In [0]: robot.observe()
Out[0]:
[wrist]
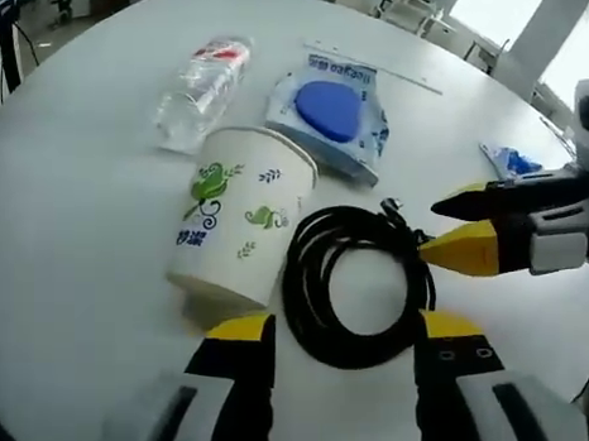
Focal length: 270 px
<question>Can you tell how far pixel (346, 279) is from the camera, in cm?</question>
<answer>About 17.1 cm.</answer>
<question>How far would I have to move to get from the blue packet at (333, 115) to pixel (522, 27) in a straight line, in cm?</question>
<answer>About 340.7 cm.</answer>
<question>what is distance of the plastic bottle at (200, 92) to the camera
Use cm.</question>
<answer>About 17.8 cm.</answer>
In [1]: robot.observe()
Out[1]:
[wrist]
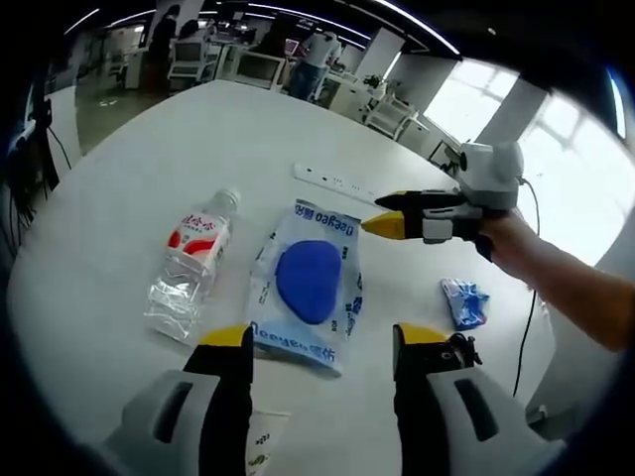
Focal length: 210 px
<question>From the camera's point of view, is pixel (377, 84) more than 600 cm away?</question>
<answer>No.</answer>
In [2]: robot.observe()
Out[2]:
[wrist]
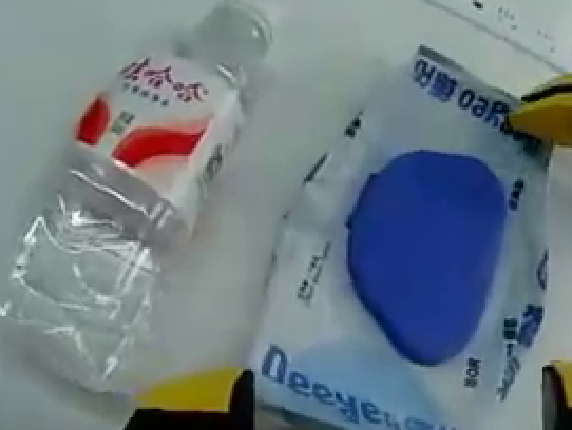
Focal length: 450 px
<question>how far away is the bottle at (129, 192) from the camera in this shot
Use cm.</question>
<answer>About 13.0 cm.</answer>
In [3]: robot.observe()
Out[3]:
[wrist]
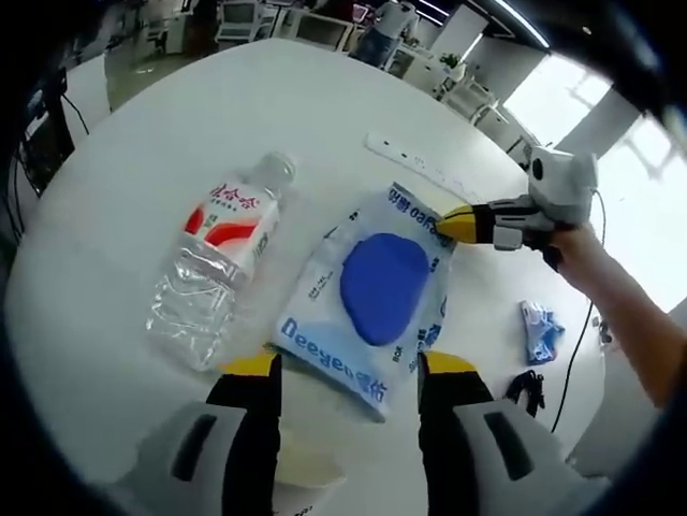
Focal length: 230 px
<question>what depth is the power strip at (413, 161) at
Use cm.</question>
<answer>About 32.5 cm.</answer>
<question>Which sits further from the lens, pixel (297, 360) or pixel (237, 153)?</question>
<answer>Pixel (237, 153).</answer>
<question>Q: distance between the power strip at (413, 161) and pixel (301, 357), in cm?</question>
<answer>About 31.5 cm.</answer>
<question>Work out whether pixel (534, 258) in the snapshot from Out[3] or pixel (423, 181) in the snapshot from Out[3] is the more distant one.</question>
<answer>Pixel (534, 258) in the snapshot from Out[3].</answer>
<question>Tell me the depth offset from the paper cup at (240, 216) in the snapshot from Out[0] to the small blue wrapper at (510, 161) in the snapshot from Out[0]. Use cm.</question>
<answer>About 18.1 cm.</answer>
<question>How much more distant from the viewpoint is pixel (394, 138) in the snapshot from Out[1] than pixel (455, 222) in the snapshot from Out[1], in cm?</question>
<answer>About 238.8 cm.</answer>
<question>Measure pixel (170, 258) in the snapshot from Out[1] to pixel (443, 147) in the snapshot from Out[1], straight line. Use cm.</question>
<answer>About 336.2 cm.</answer>
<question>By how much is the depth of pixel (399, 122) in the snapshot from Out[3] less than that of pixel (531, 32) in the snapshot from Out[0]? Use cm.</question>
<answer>103.2 cm.</answer>
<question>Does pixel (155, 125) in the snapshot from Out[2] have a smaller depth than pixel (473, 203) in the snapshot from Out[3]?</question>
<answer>Yes.</answer>
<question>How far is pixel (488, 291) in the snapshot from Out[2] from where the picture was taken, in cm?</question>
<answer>About 19.5 cm.</answer>
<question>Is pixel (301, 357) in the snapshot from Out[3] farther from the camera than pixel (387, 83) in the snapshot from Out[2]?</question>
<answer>No.</answer>
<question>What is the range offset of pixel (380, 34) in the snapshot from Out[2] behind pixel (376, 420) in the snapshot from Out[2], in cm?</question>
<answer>About 11.6 cm.</answer>
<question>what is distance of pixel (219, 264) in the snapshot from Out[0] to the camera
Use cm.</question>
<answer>About 10.5 cm.</answer>
